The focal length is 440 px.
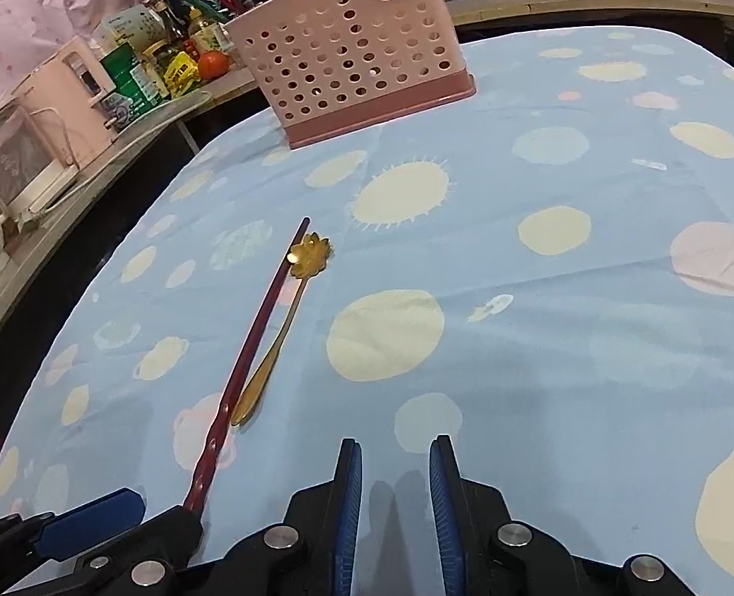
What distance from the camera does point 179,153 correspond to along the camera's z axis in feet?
2.407

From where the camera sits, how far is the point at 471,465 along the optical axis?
13.1 centimetres

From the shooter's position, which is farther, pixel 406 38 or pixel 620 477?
pixel 406 38

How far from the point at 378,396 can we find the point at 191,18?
1219mm

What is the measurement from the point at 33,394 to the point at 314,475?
32.7 cm

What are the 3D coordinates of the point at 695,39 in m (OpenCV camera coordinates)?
(0.531, -0.460, 0.480)

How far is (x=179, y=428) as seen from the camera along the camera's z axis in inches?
7.82

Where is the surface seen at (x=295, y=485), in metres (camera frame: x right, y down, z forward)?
(-0.027, 0.069, 0.151)

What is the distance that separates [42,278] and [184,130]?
367 millimetres

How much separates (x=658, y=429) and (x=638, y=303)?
54mm

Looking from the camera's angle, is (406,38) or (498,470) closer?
(498,470)

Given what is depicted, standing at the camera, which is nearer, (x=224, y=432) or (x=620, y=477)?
(x=620, y=477)

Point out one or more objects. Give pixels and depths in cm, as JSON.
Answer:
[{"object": "basket", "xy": [357, 47], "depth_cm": 32.8}, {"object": "chopstick", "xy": [249, 357], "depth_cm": 21.3}]

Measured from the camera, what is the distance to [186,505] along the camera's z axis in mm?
160

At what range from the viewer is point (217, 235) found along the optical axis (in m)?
0.333

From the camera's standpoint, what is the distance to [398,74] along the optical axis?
34.3 cm

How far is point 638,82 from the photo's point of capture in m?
0.275

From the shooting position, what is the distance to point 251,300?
24.9cm
